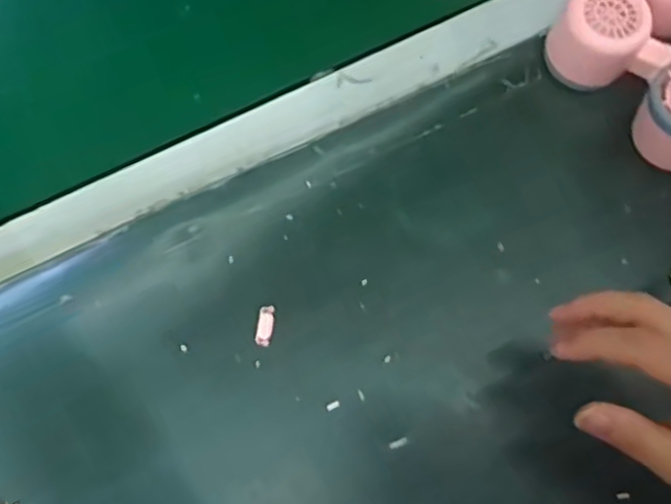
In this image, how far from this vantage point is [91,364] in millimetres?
404

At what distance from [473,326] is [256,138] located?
19.2 cm

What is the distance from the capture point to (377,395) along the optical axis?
0.392 metres

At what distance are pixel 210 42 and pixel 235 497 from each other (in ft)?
2.260

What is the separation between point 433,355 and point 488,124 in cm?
16.5

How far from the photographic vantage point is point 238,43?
3.010 feet

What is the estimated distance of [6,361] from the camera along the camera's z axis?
400 millimetres

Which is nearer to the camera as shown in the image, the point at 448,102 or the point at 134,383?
the point at 134,383

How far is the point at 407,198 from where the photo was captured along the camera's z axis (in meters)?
0.424

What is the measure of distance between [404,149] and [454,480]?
8.28 inches

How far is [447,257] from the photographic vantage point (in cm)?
41.3

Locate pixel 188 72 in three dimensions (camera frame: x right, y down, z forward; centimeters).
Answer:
(-20.2, -25.0, 91.1)

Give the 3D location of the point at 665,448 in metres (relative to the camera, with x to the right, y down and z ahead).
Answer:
(0.147, 0.088, 0.281)

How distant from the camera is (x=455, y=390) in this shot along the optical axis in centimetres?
39.2

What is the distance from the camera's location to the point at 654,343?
0.916ft

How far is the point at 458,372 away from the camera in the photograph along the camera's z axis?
0.395m

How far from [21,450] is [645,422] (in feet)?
1.108

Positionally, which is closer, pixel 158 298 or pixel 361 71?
pixel 158 298

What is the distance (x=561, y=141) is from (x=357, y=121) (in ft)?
0.464

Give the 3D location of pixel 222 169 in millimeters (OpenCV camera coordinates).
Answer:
(-74, -55, 438)

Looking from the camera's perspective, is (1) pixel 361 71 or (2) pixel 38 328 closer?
(2) pixel 38 328
